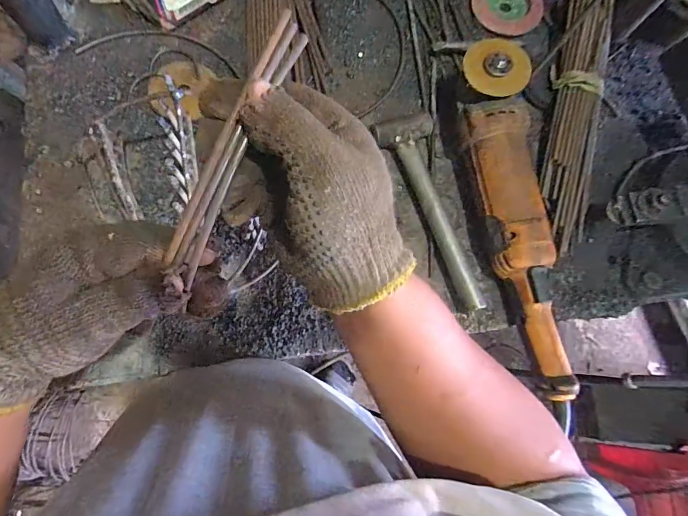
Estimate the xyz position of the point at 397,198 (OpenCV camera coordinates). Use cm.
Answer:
(6.2, -7.2, 50.5)

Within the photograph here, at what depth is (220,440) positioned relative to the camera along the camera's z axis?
0.845ft

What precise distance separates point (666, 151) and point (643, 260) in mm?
143

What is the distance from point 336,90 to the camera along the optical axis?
0.528 meters

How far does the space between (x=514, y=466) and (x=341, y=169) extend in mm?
215

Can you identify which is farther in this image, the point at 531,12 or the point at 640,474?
the point at 640,474

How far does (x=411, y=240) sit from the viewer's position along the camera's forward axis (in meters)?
0.490

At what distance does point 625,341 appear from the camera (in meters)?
1.387

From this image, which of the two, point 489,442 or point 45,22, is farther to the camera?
point 45,22

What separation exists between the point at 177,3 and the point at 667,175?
1.948ft

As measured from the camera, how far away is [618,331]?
1394 mm

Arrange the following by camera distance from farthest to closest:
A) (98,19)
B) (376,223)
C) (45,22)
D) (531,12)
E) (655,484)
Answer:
(655,484), (531,12), (98,19), (45,22), (376,223)

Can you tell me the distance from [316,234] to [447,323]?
0.110 metres

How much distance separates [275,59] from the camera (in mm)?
213

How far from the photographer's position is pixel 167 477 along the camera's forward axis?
22.1cm

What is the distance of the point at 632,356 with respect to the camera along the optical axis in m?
1.387

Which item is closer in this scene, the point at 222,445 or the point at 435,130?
the point at 222,445

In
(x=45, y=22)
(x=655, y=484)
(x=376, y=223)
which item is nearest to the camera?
(x=376, y=223)

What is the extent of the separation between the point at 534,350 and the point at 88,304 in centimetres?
40.7

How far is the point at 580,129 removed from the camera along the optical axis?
0.519 metres

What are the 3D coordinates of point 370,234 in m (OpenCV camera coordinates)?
(0.012, -0.012, 0.215)

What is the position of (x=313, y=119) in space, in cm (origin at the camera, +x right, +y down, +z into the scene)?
(-1.6, -6.8, 20.0)

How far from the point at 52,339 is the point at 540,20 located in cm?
67.5
